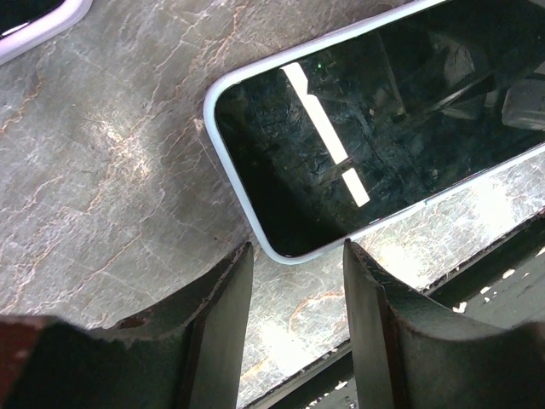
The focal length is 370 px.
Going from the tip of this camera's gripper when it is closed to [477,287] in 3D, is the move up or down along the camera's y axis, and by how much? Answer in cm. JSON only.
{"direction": "down", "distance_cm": 2.5}

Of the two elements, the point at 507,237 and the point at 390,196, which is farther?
the point at 507,237

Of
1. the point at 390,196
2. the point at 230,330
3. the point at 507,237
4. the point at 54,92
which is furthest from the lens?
the point at 507,237

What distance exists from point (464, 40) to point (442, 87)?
0.059 feet

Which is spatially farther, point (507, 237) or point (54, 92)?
point (507, 237)

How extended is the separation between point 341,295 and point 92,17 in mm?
143

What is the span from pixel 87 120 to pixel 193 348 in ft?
0.302

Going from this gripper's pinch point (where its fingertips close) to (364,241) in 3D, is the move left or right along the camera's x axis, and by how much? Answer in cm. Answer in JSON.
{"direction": "right", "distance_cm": 3.1}

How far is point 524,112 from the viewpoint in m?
0.145

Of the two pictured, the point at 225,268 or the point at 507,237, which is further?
the point at 507,237

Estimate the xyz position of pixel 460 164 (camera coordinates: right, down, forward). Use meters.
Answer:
(0.078, -0.017, 0.147)

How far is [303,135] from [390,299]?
67 millimetres

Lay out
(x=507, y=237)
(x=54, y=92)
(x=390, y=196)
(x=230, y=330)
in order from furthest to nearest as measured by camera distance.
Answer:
1. (x=507, y=237)
2. (x=390, y=196)
3. (x=54, y=92)
4. (x=230, y=330)

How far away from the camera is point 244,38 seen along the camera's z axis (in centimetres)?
12.6

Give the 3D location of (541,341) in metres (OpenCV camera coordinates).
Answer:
(0.024, 0.012, 0.031)

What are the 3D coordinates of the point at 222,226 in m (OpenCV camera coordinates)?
(-0.019, 0.009, 0.147)

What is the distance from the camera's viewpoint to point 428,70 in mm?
131

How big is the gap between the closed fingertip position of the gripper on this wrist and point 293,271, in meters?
0.016

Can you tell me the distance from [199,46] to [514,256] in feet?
0.605

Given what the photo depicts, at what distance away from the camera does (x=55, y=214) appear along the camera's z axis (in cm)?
13.4

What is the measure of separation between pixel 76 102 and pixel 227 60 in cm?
5.1

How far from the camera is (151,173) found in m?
0.136

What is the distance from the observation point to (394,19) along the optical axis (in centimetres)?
12.2

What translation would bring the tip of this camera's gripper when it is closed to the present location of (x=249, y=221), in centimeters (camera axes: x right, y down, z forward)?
(-1.9, -1.3, -1.2)

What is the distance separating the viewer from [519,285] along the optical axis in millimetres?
190

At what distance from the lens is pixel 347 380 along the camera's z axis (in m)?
0.190

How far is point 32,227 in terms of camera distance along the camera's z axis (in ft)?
0.441
